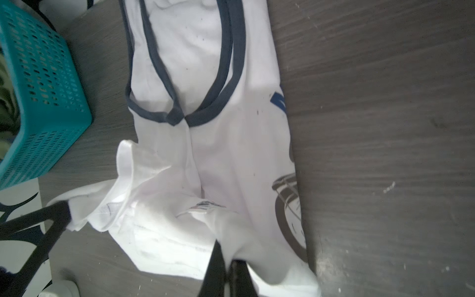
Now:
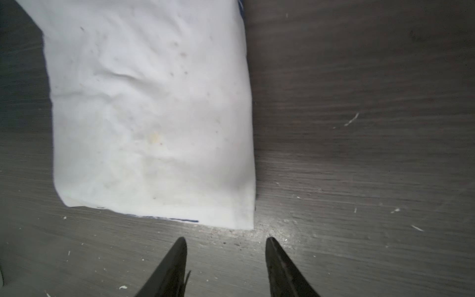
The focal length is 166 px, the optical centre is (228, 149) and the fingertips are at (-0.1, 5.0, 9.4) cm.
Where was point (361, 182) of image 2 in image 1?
[405, 240]
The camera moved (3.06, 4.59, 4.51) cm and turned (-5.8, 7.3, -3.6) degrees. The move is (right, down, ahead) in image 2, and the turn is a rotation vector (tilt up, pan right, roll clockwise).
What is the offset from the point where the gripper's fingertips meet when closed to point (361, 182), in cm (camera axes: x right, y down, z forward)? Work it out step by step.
Match in image 1: (405, 240)
Lens distortion: small, but non-square pixels can throw off triangulation
Depth by eye ≈ 13.1 cm
Right of the camera ≈ 10.5 cm
Down from the camera ≈ 2.4 cm
Offset = (right, down, depth) - fingertips = (10.5, 2.4, 13.1) - (-0.1, 5.0, 9.4) = (10.6, -2.6, 3.7) cm
Between the fingers? no
